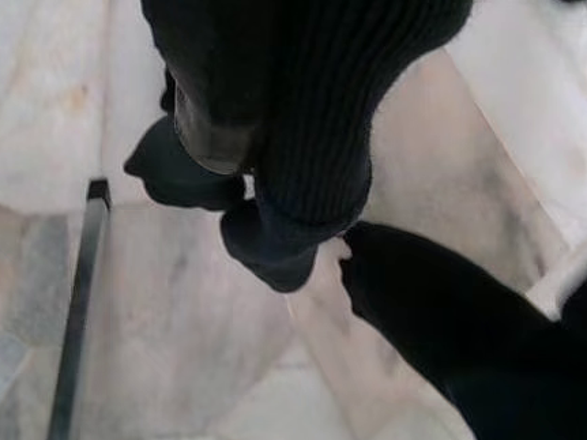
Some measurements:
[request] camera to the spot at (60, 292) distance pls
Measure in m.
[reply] Approximately 0.650 m.
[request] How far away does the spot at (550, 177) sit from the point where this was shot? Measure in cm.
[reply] The depth is 67.3 cm.
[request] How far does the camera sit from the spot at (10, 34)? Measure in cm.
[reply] Maybe 58.4 cm.
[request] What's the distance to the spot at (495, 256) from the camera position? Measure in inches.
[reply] Around 26.9 in.
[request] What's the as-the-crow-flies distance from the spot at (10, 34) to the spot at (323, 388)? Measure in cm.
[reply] I get 57.5 cm.
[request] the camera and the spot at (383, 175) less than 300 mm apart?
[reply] no
